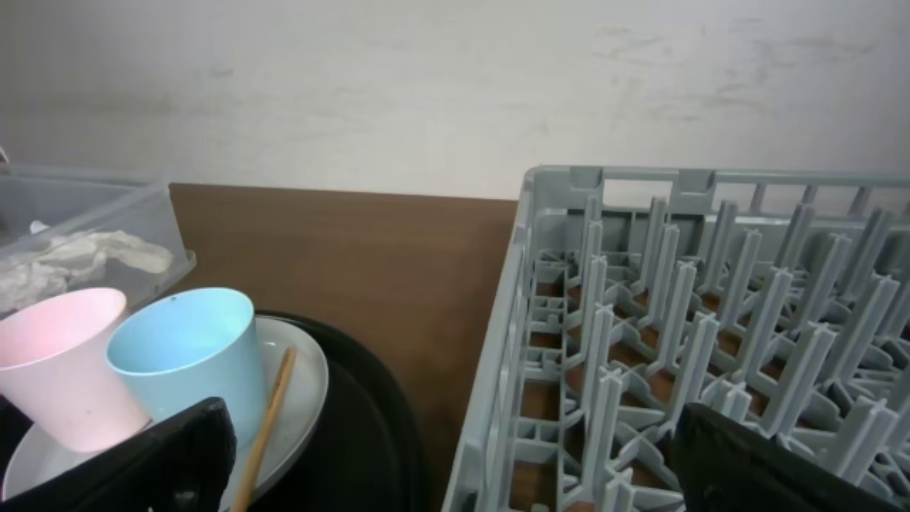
To slide the light-blue cup near (x=196, y=371) toward the centre of the photo, which side of it should you push on, right or left?

left

Reading the photo right to left like a line of Arabic text, do you come to the light-blue cup near (x=196, y=371) before or after the photo's centre?

after

If the small pink cup near (x=61, y=384) were pushed sideways toward the image's nearest edge, would it go right or left?

left

